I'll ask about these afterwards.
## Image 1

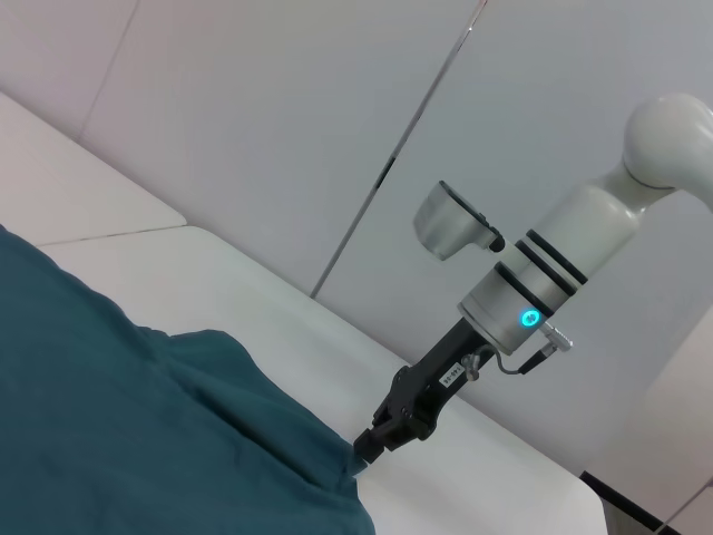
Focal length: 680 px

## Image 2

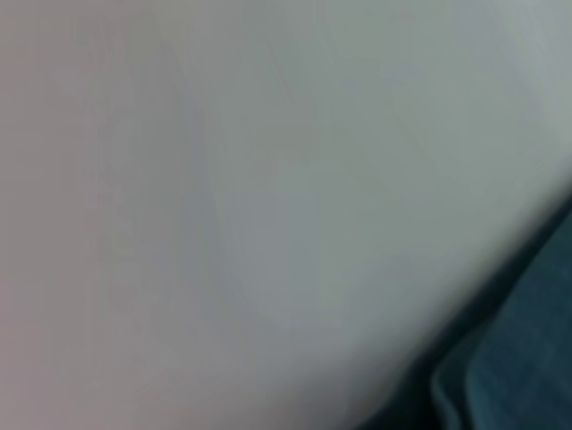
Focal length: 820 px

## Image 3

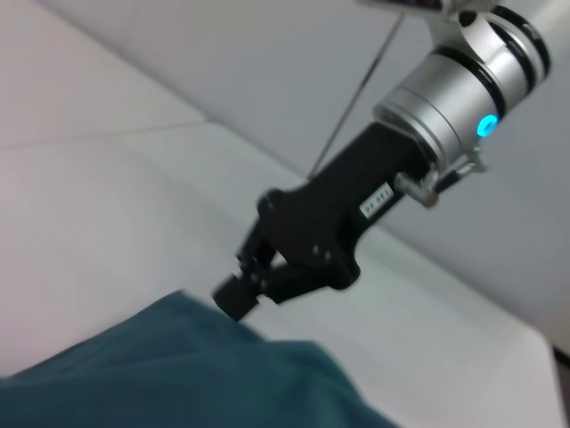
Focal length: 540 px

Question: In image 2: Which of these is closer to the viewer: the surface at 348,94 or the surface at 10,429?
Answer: surface at 10,429

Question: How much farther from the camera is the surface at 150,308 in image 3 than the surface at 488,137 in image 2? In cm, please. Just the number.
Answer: 10.4

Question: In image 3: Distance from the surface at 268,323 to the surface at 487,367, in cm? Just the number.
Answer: 27.2

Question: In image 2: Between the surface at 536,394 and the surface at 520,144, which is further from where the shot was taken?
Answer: surface at 520,144

